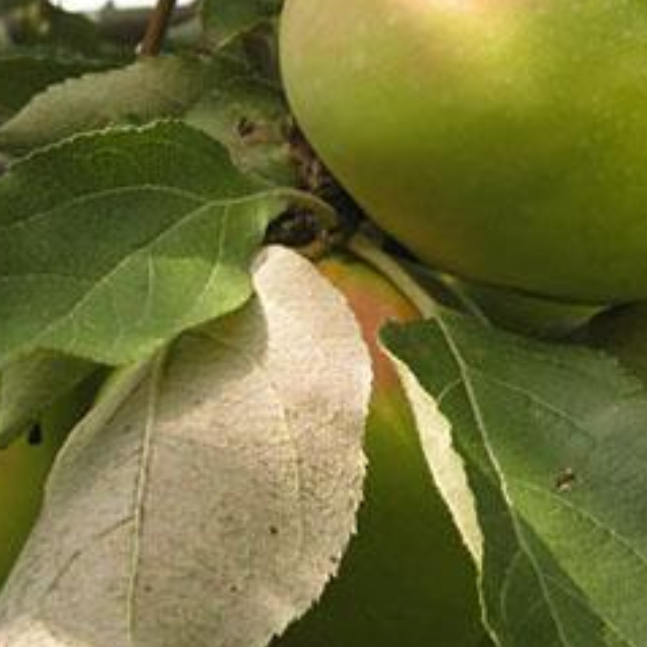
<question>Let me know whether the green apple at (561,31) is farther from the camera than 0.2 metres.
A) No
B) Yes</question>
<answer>B</answer>
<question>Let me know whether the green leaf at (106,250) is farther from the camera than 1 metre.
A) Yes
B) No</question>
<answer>B</answer>
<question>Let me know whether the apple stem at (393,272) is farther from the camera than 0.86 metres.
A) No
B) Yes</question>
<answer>A</answer>
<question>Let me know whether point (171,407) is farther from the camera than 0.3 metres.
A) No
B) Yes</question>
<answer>B</answer>
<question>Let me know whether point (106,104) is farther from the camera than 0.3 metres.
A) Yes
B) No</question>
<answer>A</answer>
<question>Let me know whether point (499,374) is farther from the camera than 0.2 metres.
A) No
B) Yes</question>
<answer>B</answer>
